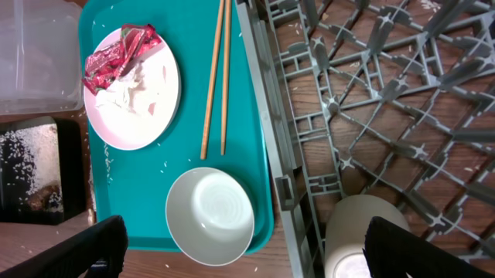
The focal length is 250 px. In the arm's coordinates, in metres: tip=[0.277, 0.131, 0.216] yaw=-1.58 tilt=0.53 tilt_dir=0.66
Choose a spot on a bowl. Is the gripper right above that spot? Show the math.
Bowl: pixel (209, 208)
Going straight down, the gripper lands at: (306, 164)
Error right in the picture: about -0.131 m
Error up in the picture: about -0.068 m
Picture right, in the arm's axes = (cos(yaw), sin(yaw)) = (cos(-1.58), sin(-1.58)) = (-0.009, -1.000)
Picture up, in the arm's axes = (-sin(yaw), cos(yaw)) = (1.000, -0.009)
Move = error right * picture right + error up * picture up = -0.131 * (-0.009, -1.000) + (-0.068) * (1.000, -0.009) = (-0.067, 0.132) m
Target = tip + move = (0.277, 0.131) + (-0.067, 0.132) = (0.210, 0.263) m
Distance to move = sqrt((-0.067)^2 + 0.132^2) = 0.148 m
Lined up (within 0.02 m)? 0.148 >= 0.02, so no
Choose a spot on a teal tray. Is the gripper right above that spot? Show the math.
Teal tray: pixel (131, 191)
Going straight down, the gripper lands at: (306, 164)
Error right in the picture: about -0.276 m
Error up in the picture: about -0.060 m
Picture right, in the arm's axes = (cos(yaw), sin(yaw)) = (cos(-1.58), sin(-1.58)) = (-0.009, -1.000)
Picture up, in the arm's axes = (-sin(yaw), cos(yaw)) = (1.000, -0.009)
Move = error right * picture right + error up * picture up = -0.276 * (-0.009, -1.000) + (-0.060) * (1.000, -0.009) = (-0.058, 0.277) m
Target = tip + move = (0.277, 0.131) + (-0.058, 0.277) = (0.219, 0.408) m
Distance to move = sqrt((-0.058)^2 + 0.277^2) = 0.283 m
Lined up (within 0.02 m)? 0.283 >= 0.02, so no
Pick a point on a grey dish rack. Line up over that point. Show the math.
Grey dish rack: pixel (451, 78)
Going straight down, the gripper lands at: (306, 164)
Error right in the picture: about 0.125 m
Error up in the picture: about 0.085 m
Picture right, in the arm's axes = (cos(yaw), sin(yaw)) = (cos(-1.58), sin(-1.58)) = (-0.009, -1.000)
Picture up, in the arm's axes = (-sin(yaw), cos(yaw)) = (1.000, -0.009)
Move = error right * picture right + error up * picture up = 0.125 * (-0.009, -1.000) + 0.085 * (1.000, -0.009) = (0.084, -0.126) m
Target = tip + move = (0.277, 0.131) + (0.084, -0.126) = (0.361, 0.005) m
Distance to move = sqrt(0.084^2 + (-0.126)^2) = 0.151 m
Already lined up (within 0.02 m)? 0.151 >= 0.02, so no
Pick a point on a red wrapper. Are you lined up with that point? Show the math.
Red wrapper: pixel (107, 62)
Going straight down, the gripper lands at: (306, 164)
Error right in the picture: about -0.287 m
Error up in the picture: about 0.140 m
Picture right, in the arm's axes = (cos(yaw), sin(yaw)) = (cos(-1.58), sin(-1.58)) = (-0.009, -1.000)
Picture up, in the arm's axes = (-sin(yaw), cos(yaw)) = (1.000, -0.009)
Move = error right * picture right + error up * picture up = -0.287 * (-0.009, -1.000) + 0.140 * (1.000, -0.009) = (0.143, 0.286) m
Target = tip + move = (0.277, 0.131) + (0.143, 0.286) = (0.420, 0.417) m
Distance to move = sqrt(0.143^2 + 0.286^2) = 0.320 m
Lined up (within 0.02 m)? 0.320 >= 0.02, so no
